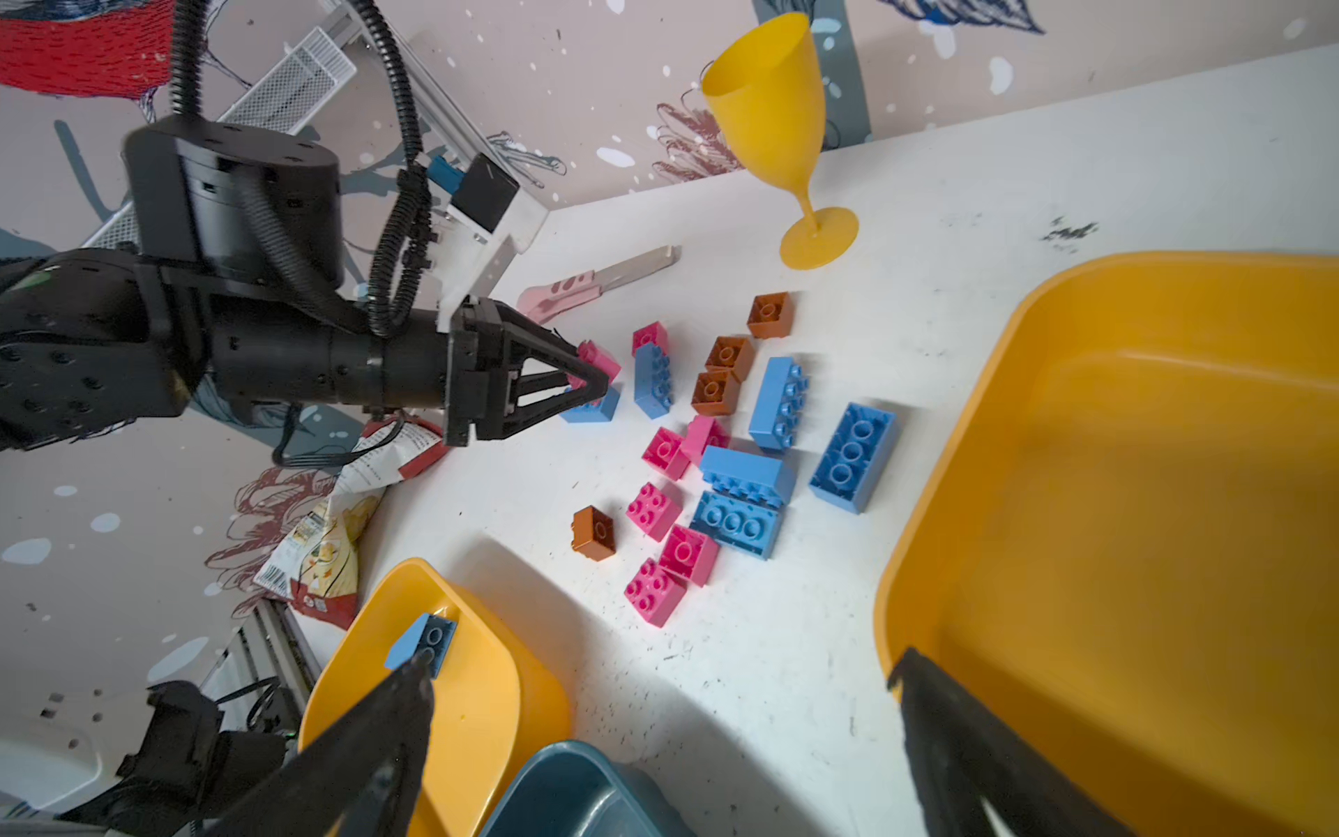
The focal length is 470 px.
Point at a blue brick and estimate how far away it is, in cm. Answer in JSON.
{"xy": [858, 451], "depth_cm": 31.1}
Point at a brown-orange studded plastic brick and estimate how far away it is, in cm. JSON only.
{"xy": [593, 527], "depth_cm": 38.4}
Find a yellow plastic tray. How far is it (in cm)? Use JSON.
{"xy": [1113, 570], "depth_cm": 22.7}
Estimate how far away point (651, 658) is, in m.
0.33
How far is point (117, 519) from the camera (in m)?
0.58
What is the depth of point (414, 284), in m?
0.25
